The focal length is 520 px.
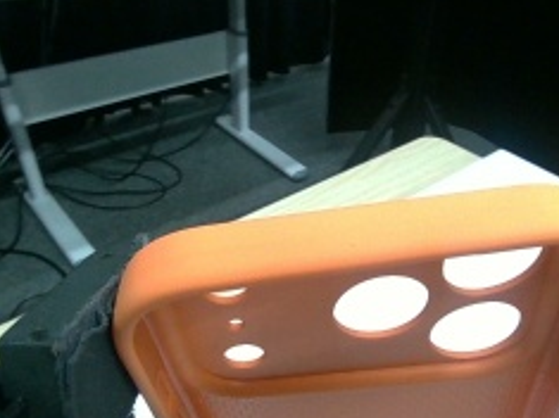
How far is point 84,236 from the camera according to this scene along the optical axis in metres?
1.479

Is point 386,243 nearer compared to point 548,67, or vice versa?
point 386,243

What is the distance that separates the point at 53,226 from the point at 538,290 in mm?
1521

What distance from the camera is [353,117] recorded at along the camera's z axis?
1656 mm

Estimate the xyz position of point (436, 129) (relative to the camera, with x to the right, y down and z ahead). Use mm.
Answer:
(498, -251, 1617)

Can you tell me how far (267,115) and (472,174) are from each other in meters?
1.591

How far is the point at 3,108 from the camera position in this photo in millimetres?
1389

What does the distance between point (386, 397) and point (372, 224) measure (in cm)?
4.1

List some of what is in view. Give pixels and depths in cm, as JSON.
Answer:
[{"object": "phone case", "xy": [367, 366], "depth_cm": 9.0}]

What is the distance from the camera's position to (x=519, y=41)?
49.31 inches

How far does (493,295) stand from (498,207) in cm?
1.8

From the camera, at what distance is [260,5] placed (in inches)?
82.60

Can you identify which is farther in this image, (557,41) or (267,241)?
(557,41)

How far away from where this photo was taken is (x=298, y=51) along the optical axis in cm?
235.0

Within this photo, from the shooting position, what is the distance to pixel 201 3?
1.787 metres

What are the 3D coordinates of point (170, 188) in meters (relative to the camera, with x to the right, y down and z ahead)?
(-0.342, -0.062, 1.664)

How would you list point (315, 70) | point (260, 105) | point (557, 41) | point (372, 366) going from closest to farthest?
1. point (372, 366)
2. point (557, 41)
3. point (260, 105)
4. point (315, 70)

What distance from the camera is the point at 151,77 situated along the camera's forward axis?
5.436ft
